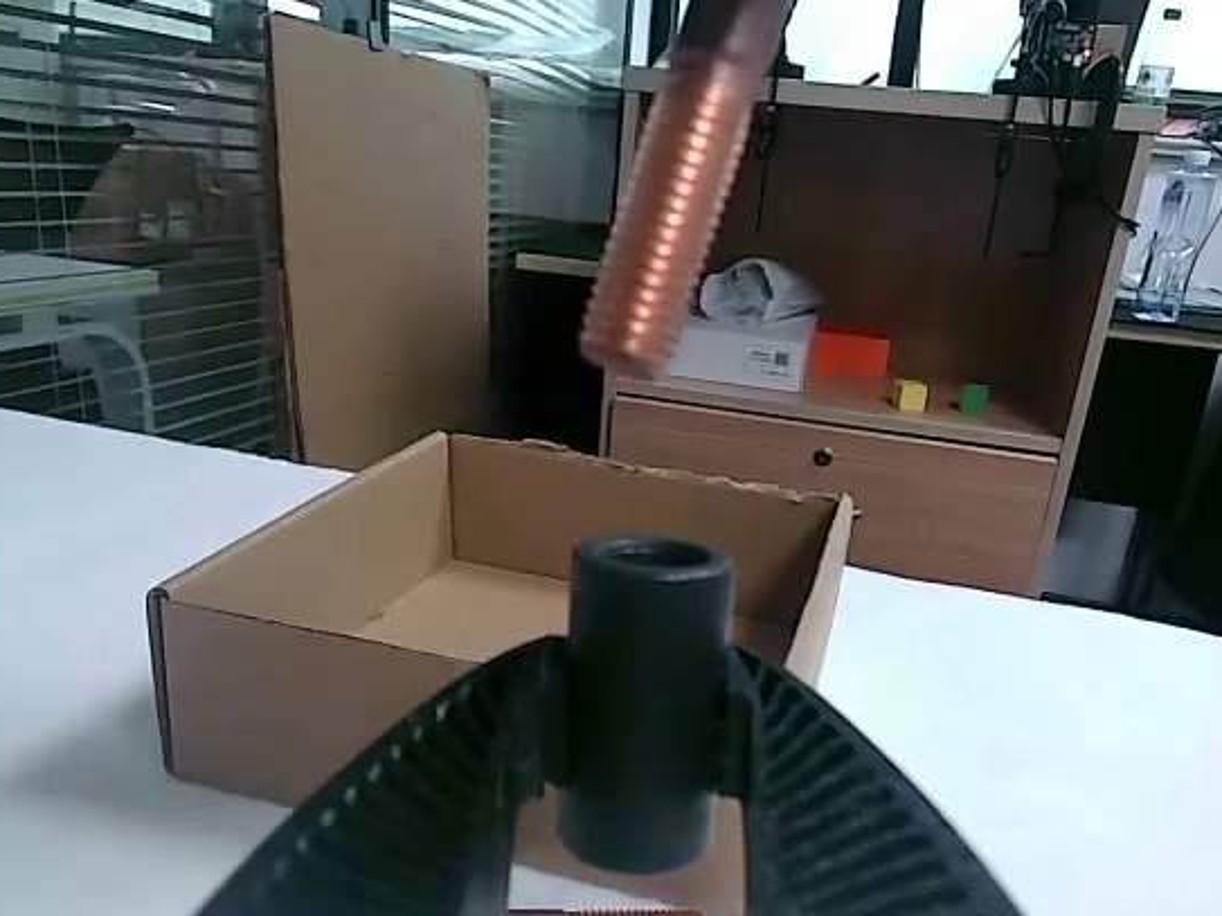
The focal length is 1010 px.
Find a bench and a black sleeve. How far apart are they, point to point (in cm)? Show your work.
Bench: at (1103, 768), depth ≈ 30.9 cm
Black sleeve: at (649, 599), depth ≈ 11.8 cm
Gap in the image plane ≈ 14.9 cm
Depth gap = 30.9 - 11.8 = 19.1 cm
Total distance = √(gap in the image plane² + depth gap²) = √(14.9² + 19.1²) = 24.2 cm
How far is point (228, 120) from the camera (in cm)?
109.0
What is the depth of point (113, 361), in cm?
106.6
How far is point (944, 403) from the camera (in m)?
1.201
